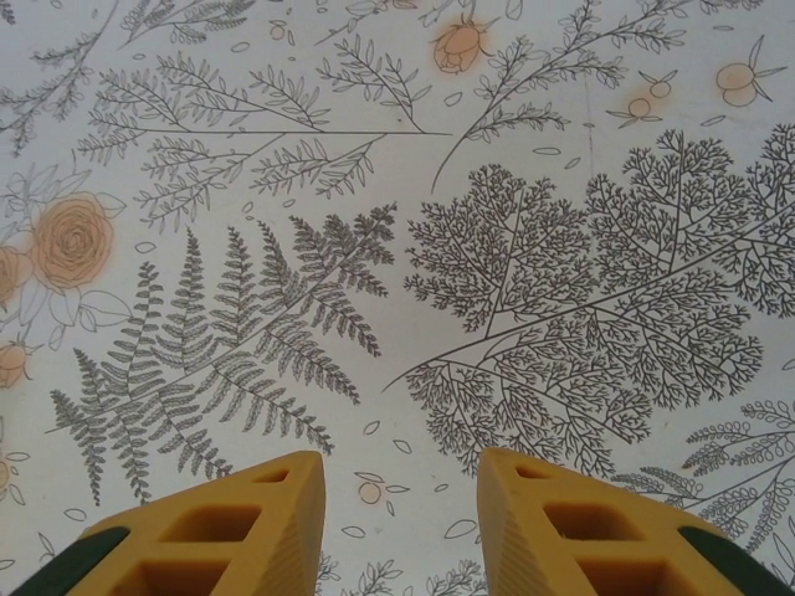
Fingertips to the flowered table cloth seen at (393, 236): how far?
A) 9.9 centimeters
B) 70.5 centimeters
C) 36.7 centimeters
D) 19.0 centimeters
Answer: A) 9.9 centimeters
